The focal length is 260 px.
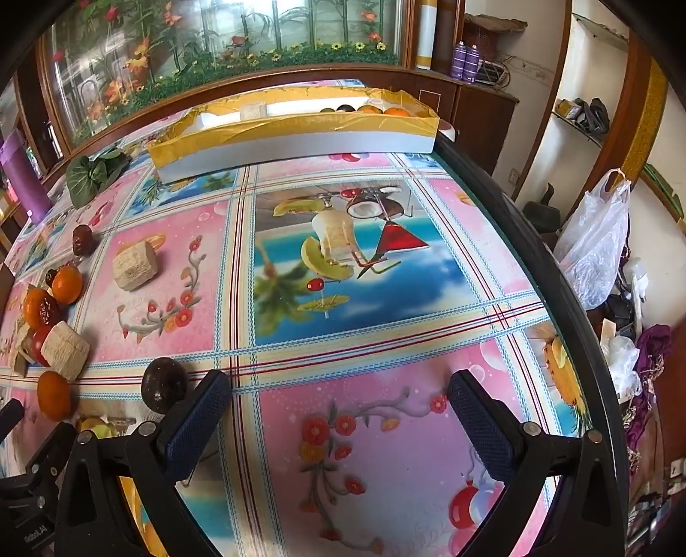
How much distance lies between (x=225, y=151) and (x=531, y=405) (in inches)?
11.57

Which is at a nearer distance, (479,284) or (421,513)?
(421,513)

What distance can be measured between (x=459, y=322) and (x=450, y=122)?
1306mm

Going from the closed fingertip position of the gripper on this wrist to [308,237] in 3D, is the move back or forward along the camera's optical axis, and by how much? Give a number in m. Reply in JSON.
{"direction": "forward", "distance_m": 0.035}

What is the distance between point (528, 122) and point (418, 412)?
4.969 ft

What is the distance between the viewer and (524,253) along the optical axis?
15.8cm

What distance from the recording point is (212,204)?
187 millimetres

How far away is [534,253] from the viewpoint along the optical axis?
0.506 feet

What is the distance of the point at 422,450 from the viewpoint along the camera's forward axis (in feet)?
0.30

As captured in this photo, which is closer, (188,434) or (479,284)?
(188,434)

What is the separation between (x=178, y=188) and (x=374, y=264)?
0.20 meters

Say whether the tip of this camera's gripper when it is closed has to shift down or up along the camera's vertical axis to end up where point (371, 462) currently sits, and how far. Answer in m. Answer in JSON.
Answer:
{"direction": "down", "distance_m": 0.031}

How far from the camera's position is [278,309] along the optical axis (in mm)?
133

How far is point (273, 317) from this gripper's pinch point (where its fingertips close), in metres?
0.04

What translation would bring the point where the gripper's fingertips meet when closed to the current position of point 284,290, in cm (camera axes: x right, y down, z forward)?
(-3.1, -3.9, 1.1)

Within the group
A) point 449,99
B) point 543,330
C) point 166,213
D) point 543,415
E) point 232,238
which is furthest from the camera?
point 449,99

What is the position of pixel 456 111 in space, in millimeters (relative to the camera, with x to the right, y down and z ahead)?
(560, -877, 933)

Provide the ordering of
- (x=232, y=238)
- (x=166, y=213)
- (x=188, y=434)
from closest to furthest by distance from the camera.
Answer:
1. (x=188, y=434)
2. (x=232, y=238)
3. (x=166, y=213)

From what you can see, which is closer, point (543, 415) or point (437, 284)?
point (543, 415)

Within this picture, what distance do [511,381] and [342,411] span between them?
87 mm

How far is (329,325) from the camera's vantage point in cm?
12.8

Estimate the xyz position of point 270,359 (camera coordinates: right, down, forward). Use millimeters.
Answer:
(-32, 30, 117)

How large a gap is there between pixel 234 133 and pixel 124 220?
0.14 metres

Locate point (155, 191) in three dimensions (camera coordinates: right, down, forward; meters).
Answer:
(-0.191, -0.109, 0.209)

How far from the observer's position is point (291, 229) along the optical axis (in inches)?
6.62

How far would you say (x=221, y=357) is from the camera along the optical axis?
0.12m

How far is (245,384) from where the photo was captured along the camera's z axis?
0.11 metres
